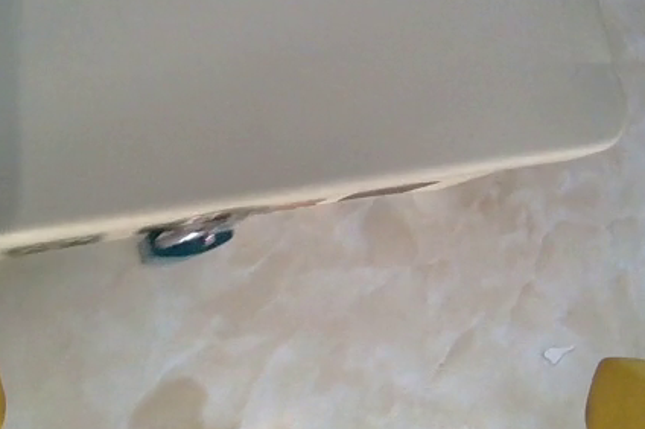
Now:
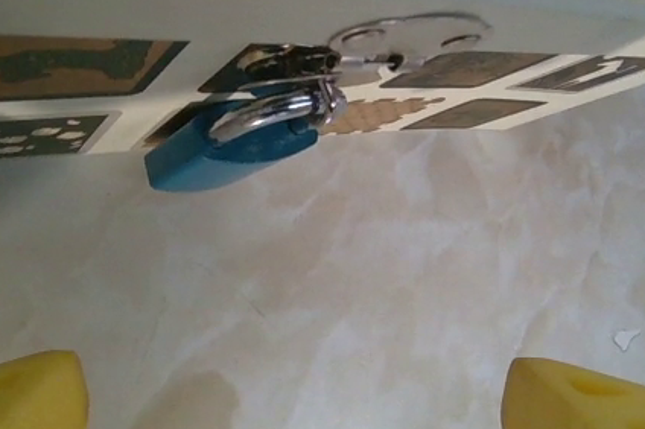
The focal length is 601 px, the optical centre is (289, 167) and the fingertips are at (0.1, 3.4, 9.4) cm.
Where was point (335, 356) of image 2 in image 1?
[280, 367]
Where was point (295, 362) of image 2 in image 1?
[249, 371]
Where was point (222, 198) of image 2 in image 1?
[195, 263]
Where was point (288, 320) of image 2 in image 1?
[244, 343]
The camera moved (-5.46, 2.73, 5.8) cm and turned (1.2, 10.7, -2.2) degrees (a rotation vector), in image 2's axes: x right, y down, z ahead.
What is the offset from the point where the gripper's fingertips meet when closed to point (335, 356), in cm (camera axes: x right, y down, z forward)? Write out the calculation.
Same point in image 1: (280, 367)
Lens distortion: small
Corrected for the turn = (280, 367) rotated by (-1.2, -10.7, 2.2) degrees = (157, 383)
Disparity in x = 157 - 335 = -178 px
Pixels from centre = 157 - 289 = -132 px
Depth = (focal length × move right - pixels from centre × move ahead) / disparity = (601 × (-5.46) - (-132) × 5.8) / (-178) = (-3281.46 - (-765.6)) / (-178) = -2515.86 / (-178) = 14.1 cm
Right of the camera = (x - centre x) × depth / focal length = (335 - 289) × 14.1 / 601 = 1.1 cm
Down from the camera = (y - centre y) × depth / focal length = (356 - 167) × 14.1 / 601 = 4.4 cm
Offset = (right, down, depth) - fingertips = (1.1, 4.4, 14.1) - (0.1, 3.4, 9.4) = (1.0, 1.0, 4.7) cm
Would closing now pinch that exact spot? no
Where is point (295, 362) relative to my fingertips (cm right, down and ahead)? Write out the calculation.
Same point in image 1: (249, 371)
Lens distortion: small
Corrected for the turn = (249, 371) rotated by (-1.2, -10.7, 2.2) degrees = (124, 388)
Disparity in x = 124 - 295 = -171 px
Pixels from centre = 124 - 289 = -165 px
Depth = (focal length × move right - pixels from centre × move ahead) / disparity = (601 × (-5.46) - (-165) × 5.8) / (-171) = (-3281.46 - (-957)) / (-171) = -2324.46 / (-171) = 13.6 cm
Right of the camera = (x - centre x) × depth / focal length = (295 - 289) × 13.6 / 601 = 0.1 cm
Down from the camera = (y - centre y) × depth / focal length = (362 - 167) × 13.6 / 601 = 4.4 cm
Offset = (right, down, depth) - fingertips = (0.1, 4.4, 13.6) - (0.1, 3.4, 9.4) = (0.0, 1.0, 4.2) cm
Would closing now pinch that exact spot? no
